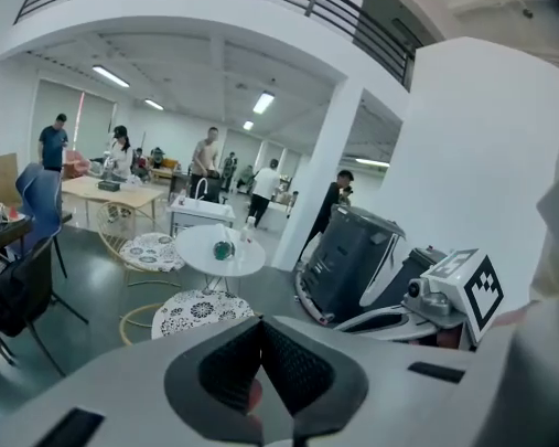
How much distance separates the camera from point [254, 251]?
0.93 meters
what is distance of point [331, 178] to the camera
1.80 meters
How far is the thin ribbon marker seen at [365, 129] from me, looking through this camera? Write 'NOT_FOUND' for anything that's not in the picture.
NOT_FOUND
